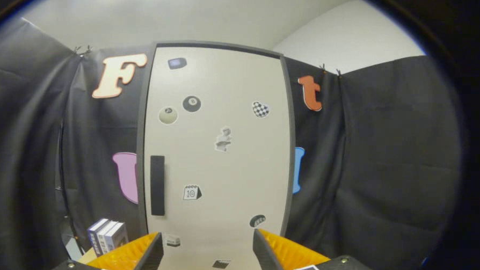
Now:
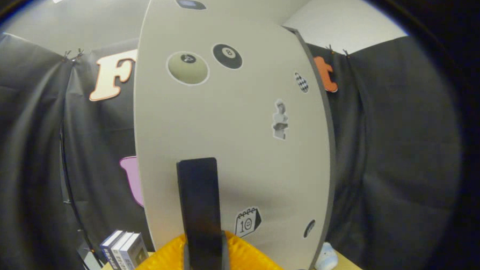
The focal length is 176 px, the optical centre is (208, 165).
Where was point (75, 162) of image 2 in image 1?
[71, 152]
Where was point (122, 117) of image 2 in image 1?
[119, 116]
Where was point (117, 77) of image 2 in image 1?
[120, 78]
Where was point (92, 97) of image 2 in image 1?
[94, 94]
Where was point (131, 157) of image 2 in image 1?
[123, 153]
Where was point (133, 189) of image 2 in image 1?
[121, 183]
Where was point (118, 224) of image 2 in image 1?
[103, 213]
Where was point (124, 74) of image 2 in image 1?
[126, 77]
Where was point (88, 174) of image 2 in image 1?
[82, 164]
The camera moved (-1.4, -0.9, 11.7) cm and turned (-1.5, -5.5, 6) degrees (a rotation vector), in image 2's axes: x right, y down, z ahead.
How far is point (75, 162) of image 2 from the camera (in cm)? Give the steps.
In image 1: (71, 152)
Lens distortion: too large to triangulate
Depth ≈ 67.1 cm
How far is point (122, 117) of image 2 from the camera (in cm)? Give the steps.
In image 1: (119, 116)
Lens distortion: too large to triangulate
Depth ≈ 66.3 cm
